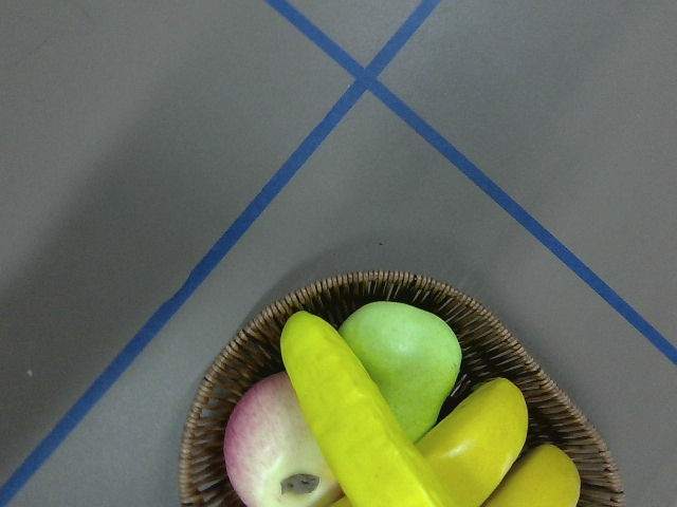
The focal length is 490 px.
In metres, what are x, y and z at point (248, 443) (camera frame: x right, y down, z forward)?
(-0.049, 0.103, 0.262)

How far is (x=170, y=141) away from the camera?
321 mm

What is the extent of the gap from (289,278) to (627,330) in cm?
26.3

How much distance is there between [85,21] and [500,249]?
12.63 inches

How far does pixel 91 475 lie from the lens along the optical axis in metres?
0.31

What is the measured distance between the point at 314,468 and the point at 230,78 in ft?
0.81

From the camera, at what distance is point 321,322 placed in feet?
0.91

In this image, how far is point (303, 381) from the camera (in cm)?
24.8

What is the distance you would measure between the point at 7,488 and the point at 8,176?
0.20m

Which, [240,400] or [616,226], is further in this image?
[616,226]

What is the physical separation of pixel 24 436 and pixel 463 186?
0.34 metres

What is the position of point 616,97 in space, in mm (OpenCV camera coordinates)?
(212, -118, 371)

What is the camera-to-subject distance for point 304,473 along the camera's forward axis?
0.26 metres

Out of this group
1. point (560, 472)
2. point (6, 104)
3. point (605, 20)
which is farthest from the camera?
point (605, 20)

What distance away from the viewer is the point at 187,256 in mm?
323

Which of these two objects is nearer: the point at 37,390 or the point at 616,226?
the point at 37,390

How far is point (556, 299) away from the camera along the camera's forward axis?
0.36 meters

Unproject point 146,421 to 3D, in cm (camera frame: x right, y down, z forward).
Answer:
(-12.6, 11.2, 31.9)

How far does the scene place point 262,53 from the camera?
12.99 inches

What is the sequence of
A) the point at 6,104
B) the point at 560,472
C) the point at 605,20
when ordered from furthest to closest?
the point at 605,20, the point at 6,104, the point at 560,472

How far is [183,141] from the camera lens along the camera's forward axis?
1.057 ft

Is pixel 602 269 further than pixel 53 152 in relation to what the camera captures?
Yes

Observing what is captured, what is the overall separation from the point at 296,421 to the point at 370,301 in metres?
0.09
